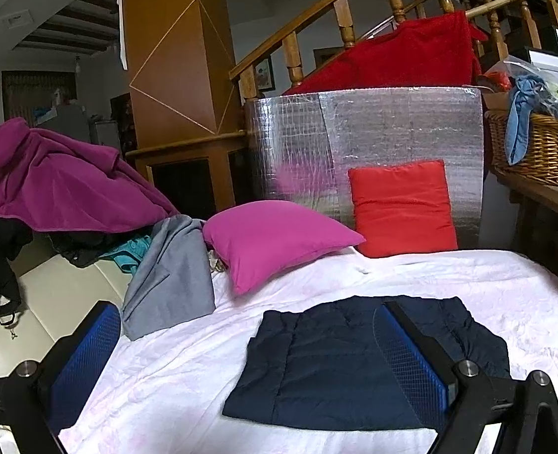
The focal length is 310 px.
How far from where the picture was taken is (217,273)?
0.897m

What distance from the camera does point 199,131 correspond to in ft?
3.541

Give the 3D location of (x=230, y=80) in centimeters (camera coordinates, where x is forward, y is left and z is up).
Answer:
(121.9, 20.1, 64.0)

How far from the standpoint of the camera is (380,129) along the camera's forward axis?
3.754 ft

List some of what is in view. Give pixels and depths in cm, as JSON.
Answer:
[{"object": "purple fleece", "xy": [56, 179], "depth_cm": 59.6}]

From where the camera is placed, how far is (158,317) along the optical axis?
0.726 metres

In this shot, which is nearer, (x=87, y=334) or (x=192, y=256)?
(x=87, y=334)

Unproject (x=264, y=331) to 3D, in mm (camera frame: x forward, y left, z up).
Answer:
(593, 25, -211)

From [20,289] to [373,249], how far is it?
1060 mm

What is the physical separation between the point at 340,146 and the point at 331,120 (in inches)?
4.45

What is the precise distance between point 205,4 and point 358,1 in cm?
363.3

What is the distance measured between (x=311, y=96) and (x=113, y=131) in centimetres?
424.0

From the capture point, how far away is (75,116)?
3294 millimetres

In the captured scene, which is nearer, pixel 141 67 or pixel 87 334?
pixel 87 334

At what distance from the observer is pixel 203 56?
984 mm

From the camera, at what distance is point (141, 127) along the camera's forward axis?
111.0 cm

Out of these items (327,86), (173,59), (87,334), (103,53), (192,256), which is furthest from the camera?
(103,53)

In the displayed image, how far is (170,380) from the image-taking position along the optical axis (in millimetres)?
541
